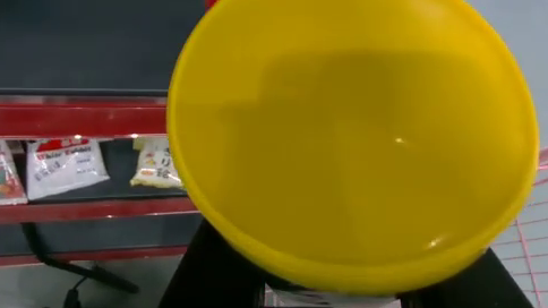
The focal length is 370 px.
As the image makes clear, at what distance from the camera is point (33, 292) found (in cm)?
108.1

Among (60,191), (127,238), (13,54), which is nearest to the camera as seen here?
(13,54)

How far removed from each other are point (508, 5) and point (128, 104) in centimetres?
208.4

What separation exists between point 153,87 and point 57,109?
86 millimetres

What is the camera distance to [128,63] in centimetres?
35.8

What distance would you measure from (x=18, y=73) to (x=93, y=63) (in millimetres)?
61

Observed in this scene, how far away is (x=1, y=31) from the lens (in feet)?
1.163

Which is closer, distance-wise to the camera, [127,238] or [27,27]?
[27,27]

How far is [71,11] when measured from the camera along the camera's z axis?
371 millimetres

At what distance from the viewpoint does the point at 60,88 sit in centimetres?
34.2

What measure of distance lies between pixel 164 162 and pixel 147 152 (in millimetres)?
38

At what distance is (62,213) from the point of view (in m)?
0.727

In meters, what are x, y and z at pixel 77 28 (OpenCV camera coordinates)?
(-0.187, -0.120, 0.366)

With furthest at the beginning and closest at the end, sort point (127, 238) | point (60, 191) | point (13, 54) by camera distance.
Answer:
1. point (127, 238)
2. point (60, 191)
3. point (13, 54)

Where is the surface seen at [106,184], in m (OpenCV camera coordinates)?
(-0.314, 0.057, 0.727)

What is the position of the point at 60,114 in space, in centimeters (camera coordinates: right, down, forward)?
(-19.3, -3.6, 35.1)

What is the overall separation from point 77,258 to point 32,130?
830 mm

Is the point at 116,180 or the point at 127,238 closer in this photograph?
the point at 116,180

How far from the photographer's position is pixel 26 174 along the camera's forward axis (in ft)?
2.323

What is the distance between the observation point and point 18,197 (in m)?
0.703

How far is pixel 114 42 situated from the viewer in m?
0.365

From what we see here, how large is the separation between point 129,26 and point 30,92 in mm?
107
